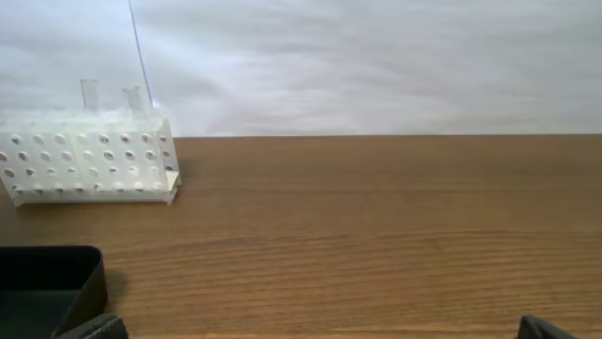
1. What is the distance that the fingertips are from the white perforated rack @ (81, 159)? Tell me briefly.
That's about 42.4 cm.
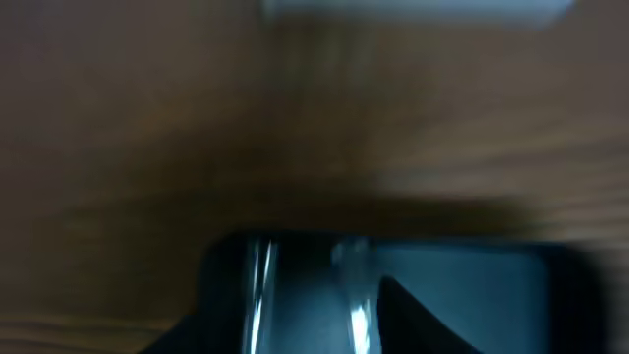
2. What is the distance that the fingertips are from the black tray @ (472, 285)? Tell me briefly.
That's about 11.9 cm.
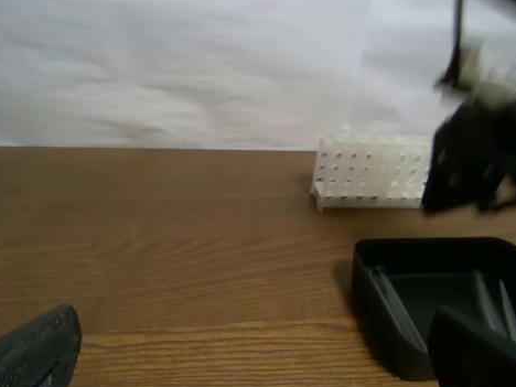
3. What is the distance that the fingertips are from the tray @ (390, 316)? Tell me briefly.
That's about 22.3 cm.
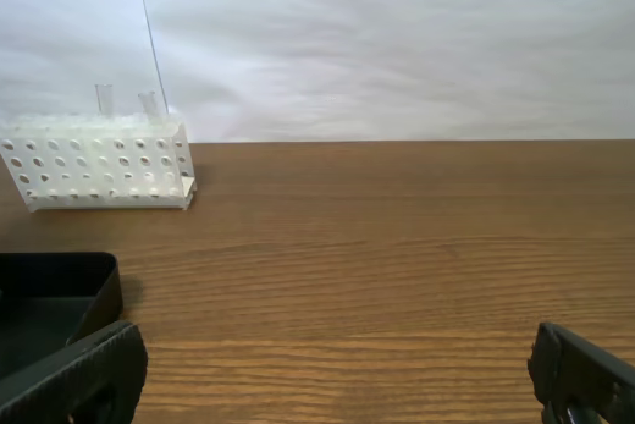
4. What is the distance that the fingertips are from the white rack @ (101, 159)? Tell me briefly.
That's about 41.8 cm.
